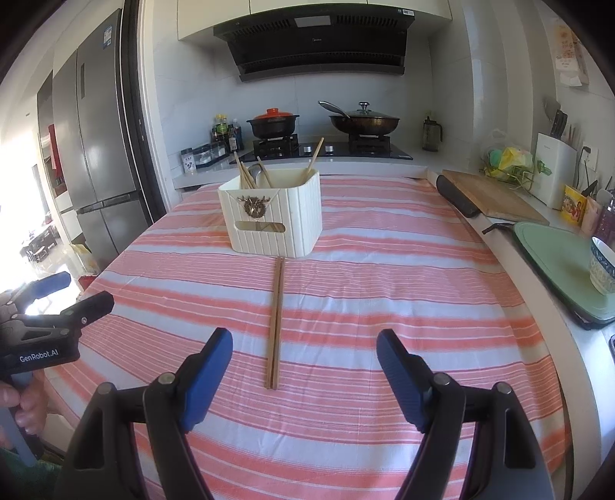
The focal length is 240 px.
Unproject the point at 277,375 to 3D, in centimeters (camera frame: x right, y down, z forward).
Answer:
(-2.8, 11.5, 22.9)

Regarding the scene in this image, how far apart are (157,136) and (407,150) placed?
1114 millimetres

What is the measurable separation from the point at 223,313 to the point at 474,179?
72.6 centimetres

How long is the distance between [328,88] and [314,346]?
4.333 feet

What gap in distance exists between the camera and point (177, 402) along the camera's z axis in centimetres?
6.1

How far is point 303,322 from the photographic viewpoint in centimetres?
29.0

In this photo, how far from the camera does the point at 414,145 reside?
3.697 feet

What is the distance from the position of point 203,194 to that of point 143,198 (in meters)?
0.399

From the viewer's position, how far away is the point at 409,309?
286 mm

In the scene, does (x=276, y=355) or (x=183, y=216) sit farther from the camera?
(x=183, y=216)

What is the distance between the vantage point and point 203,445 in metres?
0.162

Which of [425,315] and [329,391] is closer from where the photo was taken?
[329,391]

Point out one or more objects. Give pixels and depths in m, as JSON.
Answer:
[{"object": "cream ribbed holder", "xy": [275, 219], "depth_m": 0.365}, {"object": "striped bench", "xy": [385, 292], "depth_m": 0.315}]

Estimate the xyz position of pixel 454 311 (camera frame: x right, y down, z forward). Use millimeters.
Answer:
(206, 63, 271)

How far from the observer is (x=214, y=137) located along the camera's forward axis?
1112mm

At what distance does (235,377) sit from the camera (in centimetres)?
23.0

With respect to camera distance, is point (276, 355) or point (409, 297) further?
point (409, 297)

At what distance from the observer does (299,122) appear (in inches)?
46.18
